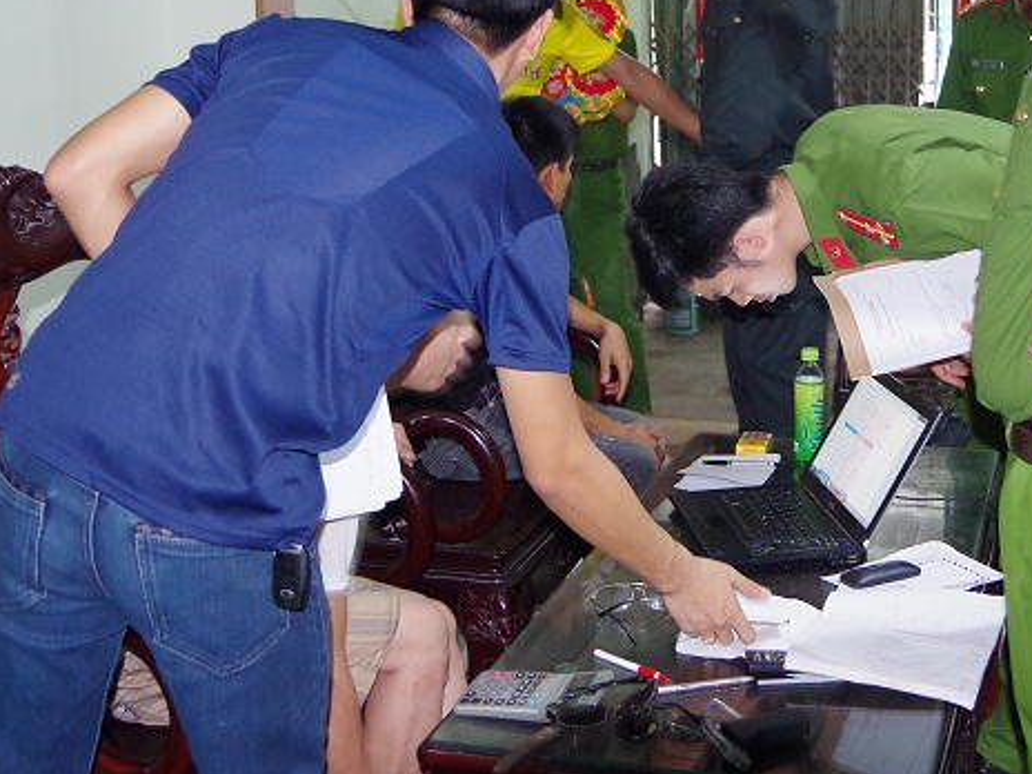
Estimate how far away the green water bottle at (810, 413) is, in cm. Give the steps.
Opposite edges: (808, 346), (807, 463)
Real span ~ 21.6 cm
Span in pixels = sqrt((808 - 807)**2 + (463 - 346)**2) = 117 px
Focal length ~ 1530 px
Distance = focal length * real span / span in pixels = 1530 * 21.6 / 117 = 282.5 cm
